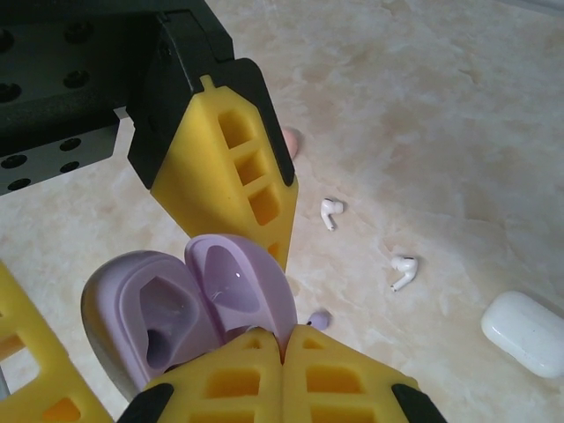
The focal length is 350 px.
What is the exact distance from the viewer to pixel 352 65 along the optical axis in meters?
0.432

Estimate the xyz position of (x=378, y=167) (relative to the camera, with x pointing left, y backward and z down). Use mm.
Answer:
(-100, -360, -49)

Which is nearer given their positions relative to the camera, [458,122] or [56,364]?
[56,364]

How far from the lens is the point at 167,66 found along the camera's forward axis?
0.090 m

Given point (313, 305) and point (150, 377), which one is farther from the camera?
point (313, 305)

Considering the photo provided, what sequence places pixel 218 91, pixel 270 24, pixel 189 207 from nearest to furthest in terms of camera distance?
pixel 218 91 → pixel 189 207 → pixel 270 24

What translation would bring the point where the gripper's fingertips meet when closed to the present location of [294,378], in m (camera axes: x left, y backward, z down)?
(-0.002, 0.028, -0.004)

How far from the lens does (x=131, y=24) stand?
0.284 ft

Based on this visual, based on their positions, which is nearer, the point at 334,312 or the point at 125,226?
the point at 334,312

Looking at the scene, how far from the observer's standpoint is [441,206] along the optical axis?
0.325m

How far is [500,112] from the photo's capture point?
1.148 feet

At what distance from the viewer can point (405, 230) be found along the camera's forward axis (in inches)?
12.77

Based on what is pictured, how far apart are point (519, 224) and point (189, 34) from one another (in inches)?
12.52

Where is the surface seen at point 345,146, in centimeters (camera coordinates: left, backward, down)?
(-7.0, -38.2, -7.6)

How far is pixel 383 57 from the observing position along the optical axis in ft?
1.389

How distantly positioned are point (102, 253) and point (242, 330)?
1.248 ft

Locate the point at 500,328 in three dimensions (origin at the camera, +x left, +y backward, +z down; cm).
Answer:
(-16.2, -25.5, 8.4)

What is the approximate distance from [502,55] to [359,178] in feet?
0.707

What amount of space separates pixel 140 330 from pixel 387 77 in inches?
16.28

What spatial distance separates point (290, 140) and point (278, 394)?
0.350 m

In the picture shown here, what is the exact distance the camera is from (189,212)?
0.380ft

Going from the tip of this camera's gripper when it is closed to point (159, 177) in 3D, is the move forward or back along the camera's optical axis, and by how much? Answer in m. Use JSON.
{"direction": "forward", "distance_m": 0.027}

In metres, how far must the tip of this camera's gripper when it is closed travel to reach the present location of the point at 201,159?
0.056

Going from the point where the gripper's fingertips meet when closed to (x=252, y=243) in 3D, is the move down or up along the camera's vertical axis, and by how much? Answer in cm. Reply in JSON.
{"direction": "up", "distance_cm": 2.9}

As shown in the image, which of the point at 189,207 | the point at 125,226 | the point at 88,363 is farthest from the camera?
the point at 125,226

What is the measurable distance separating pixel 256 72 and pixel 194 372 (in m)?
0.081

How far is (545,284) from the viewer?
27.5 cm
